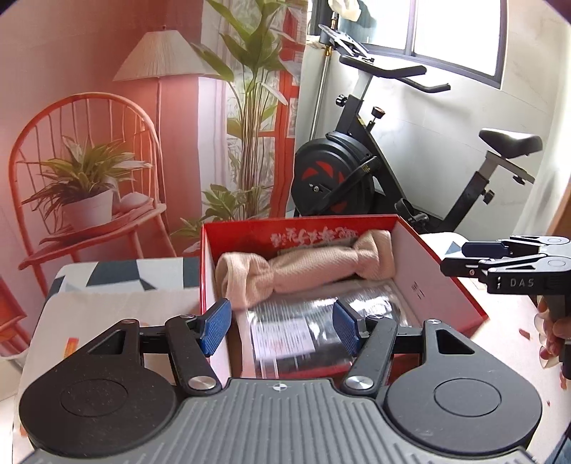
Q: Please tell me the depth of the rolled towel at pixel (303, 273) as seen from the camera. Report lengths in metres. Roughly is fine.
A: approximately 0.36 metres
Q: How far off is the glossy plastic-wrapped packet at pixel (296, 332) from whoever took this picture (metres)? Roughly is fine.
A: approximately 0.32 metres
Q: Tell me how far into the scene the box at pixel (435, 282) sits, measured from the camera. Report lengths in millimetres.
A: approximately 321 millimetres
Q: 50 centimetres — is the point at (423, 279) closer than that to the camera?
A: yes
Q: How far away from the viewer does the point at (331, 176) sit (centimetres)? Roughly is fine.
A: approximately 117 centimetres
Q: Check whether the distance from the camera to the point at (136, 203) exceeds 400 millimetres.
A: yes
